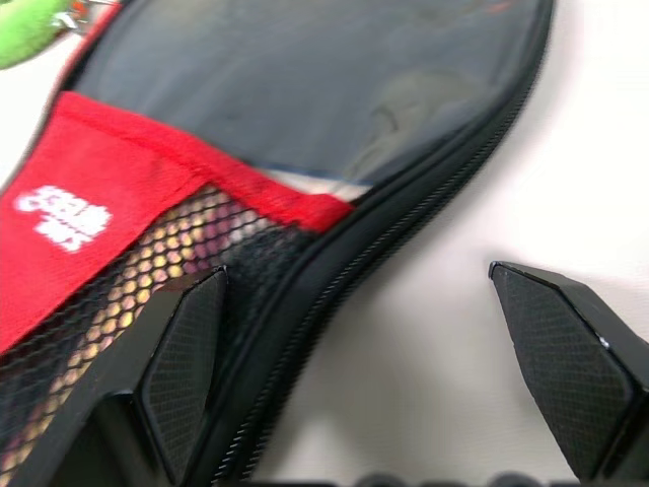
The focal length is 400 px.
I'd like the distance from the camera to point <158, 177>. ~0.120 m.
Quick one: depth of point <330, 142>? ~0.118 m.
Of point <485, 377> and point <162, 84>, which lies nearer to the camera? Point <485, 377>.
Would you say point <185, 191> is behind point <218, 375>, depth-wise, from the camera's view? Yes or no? Yes.
